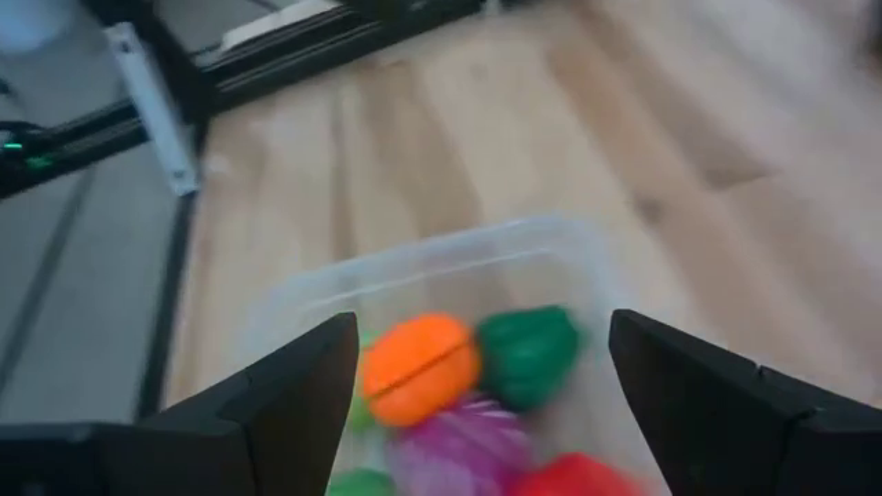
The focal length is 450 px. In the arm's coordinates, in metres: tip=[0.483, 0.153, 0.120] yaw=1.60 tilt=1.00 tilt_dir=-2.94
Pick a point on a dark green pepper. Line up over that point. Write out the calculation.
Dark green pepper: at (528, 338)
Where the gripper would land: (535, 443)
Offset right in the picture ≈ 0.005 m
Offset up in the picture ≈ 0.033 m
Picture right, in the arm's axes = (cos(yaw), sin(yaw)) = (cos(1.60), sin(1.60)) = (-0.029, 1.000)
Picture up, in the arm's axes = (-sin(yaw), cos(yaw)) = (-1.000, -0.029)
Move = offset right × picture right + offset up × picture up = 0.005 × (-0.029, 1.000) + 0.033 × (-1.000, -0.029) = (-0.033, 0.004) m
Target = tip + move = (0.483, 0.153) + (-0.033, 0.004) = (0.450, 0.157) m
Distance to move = √((-0.033)² + 0.004²) = 0.033 m
Lined up already (within 0.02 m)? 0.033 ≥ 0.02, so no
